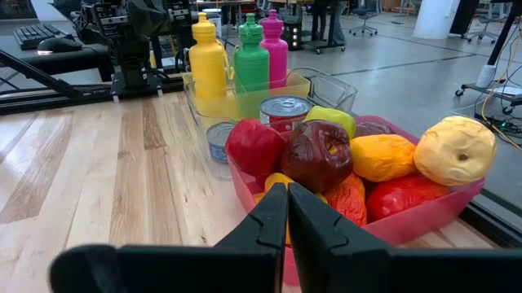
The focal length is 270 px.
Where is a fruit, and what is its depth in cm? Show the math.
Pixel: (455, 150)
Endpoints: (440, 183), (472, 119)
Apparent span = √((472 − 440)² + (183 − 119)²) = 72 px
Physical span ≈ 7.3 cm
Depth = focal length × physical span ÷ apparent span = 270 × 7.3 ÷ 72 = 27.4 cm
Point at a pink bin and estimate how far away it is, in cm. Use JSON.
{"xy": [397, 229], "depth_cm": 27.3}
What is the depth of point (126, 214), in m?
0.338
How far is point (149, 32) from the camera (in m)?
0.492
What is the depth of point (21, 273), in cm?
26.9
